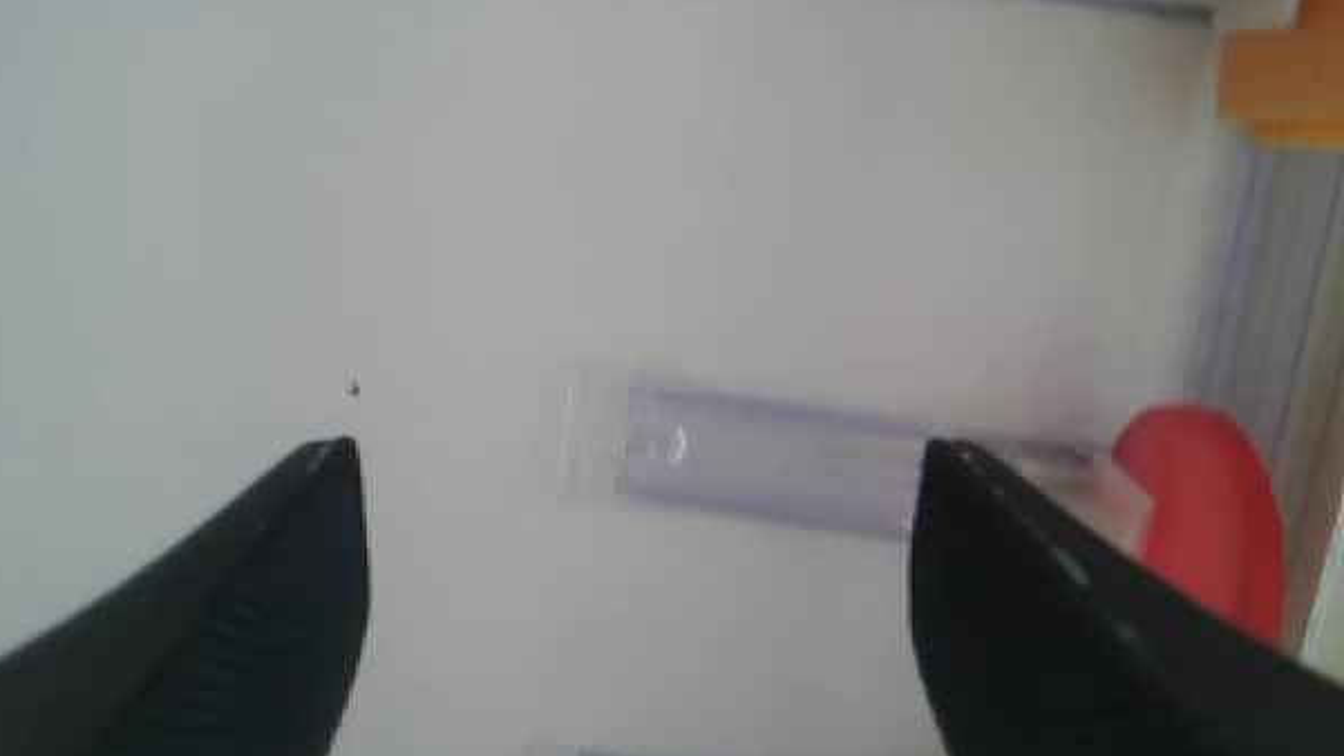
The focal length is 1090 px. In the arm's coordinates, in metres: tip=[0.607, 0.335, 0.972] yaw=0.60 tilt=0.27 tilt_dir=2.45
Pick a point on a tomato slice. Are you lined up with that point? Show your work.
Tomato slice: at (1208, 515)
Where the gripper would land: (680, 256)
Error right in the image: about 0.116 m
Error up in the image: about -0.048 m
Image right, in the arm's axes = (cos(yaw), sin(yaw)) = (cos(0.60), sin(0.60)) = (0.825, 0.565)
Image up, in the arm's axes = (-sin(yaw), cos(yaw)) = (-0.565, 0.825)
Move = error right * image right + error up * image up = 0.116 * (0.825, 0.565) + (-0.048) * (-0.565, 0.825) = (0.123, 0.026) m
Target = tip + move = (0.607, 0.335) + (0.123, 0.026) = (0.730, 0.361) m
Length of the move = sqrt(0.123^2 + 0.026^2) = 0.126 m
Lined up (within 0.02 m)? 0.126 >= 0.02, so no
